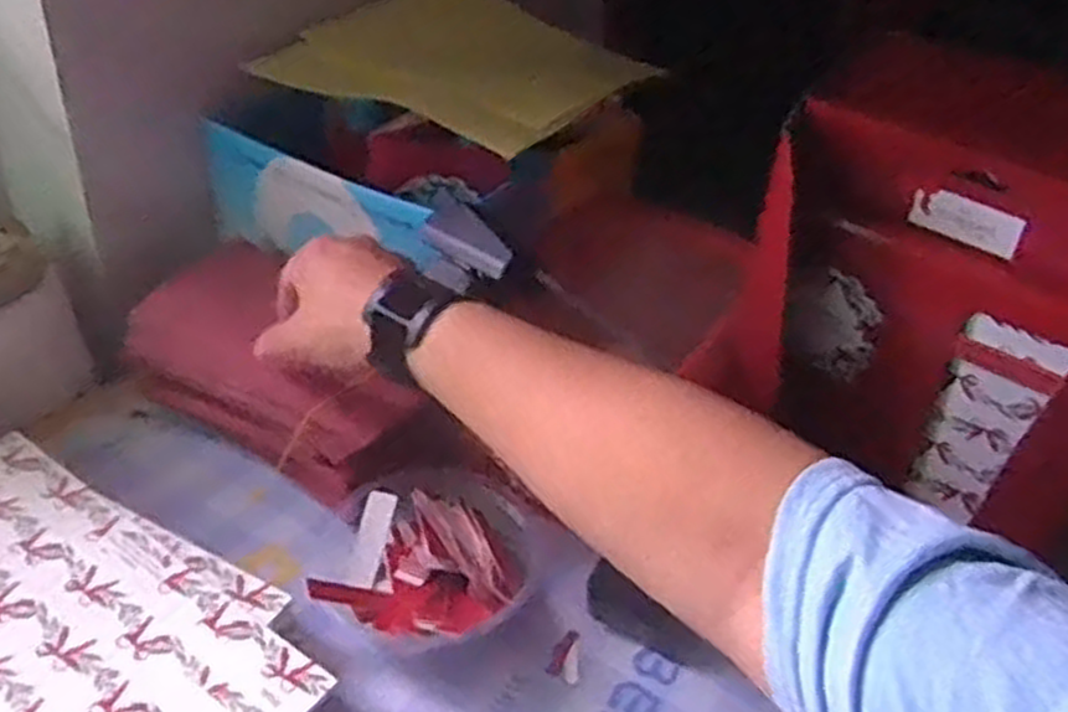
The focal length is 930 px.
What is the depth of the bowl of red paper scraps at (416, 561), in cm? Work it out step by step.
Endpoints: (304, 580), (530, 580)
Actual size ≈ 12.0 cm
Size in pixels = 530 − 304 = 226 px
Distance = focal length × actual size ÷ size in pixels = 930 × 12.0 ÷ 226 = 49.4 cm
